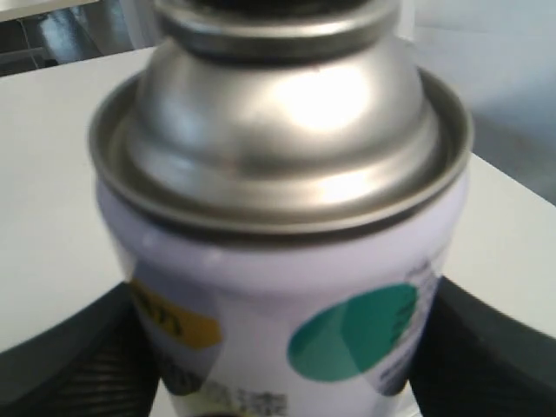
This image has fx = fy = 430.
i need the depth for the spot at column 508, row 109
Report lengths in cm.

68.7 centimetres or so.

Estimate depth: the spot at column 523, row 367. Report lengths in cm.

Around 6.8 centimetres.

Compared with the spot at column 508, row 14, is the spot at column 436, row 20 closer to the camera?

nope

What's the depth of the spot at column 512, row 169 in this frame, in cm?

71.5 centimetres from the camera.

